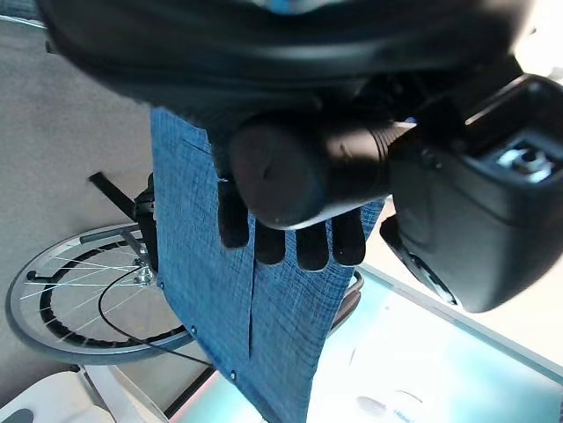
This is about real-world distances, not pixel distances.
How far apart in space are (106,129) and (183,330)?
574 millimetres

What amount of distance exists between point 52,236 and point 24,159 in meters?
0.214

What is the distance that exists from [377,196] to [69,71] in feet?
2.765

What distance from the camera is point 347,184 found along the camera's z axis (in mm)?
67

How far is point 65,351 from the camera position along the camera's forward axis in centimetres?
47.1

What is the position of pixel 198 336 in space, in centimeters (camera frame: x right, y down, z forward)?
(-17.1, 20.2, 46.8)

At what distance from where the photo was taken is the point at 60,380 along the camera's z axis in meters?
0.875

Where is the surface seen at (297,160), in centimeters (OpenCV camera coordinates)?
(0.1, -1.4, 6.3)

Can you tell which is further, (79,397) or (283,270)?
(79,397)

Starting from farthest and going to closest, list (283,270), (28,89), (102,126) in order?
(102,126) > (28,89) > (283,270)

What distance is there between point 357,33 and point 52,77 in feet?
2.751

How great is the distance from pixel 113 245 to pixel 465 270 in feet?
3.229

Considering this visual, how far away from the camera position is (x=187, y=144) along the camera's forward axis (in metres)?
0.348

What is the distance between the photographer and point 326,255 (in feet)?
0.450

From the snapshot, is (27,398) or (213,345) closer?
(213,345)

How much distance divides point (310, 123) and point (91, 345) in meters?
0.636

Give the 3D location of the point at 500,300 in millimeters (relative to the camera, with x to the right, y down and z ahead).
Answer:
(50, 20, 65)

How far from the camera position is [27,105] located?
58.2 cm

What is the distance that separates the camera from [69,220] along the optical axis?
28.83 inches

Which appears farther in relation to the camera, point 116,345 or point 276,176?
point 116,345

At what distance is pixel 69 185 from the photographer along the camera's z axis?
705mm

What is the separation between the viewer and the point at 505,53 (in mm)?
52

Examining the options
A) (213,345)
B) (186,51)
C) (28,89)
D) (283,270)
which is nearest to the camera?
(186,51)
